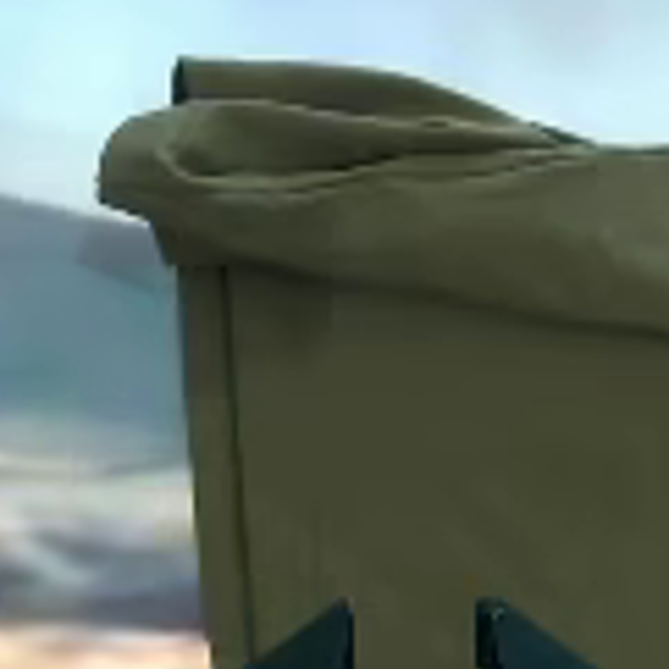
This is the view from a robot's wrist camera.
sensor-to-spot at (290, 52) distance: 45.1 centimeters
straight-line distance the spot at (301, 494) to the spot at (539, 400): 8.6 centimeters
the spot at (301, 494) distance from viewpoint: 39.1 centimeters
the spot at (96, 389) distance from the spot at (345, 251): 8.6 centimeters
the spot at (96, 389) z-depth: 39.3 centimeters
